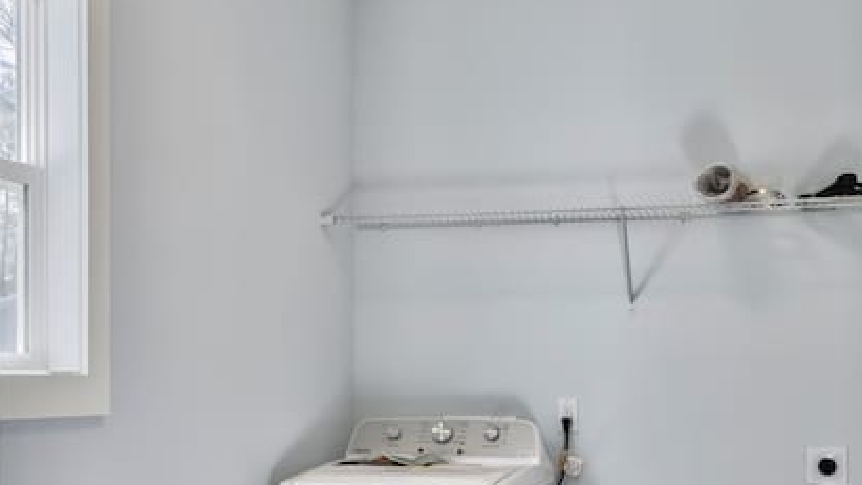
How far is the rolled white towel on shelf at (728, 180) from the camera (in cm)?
291.4
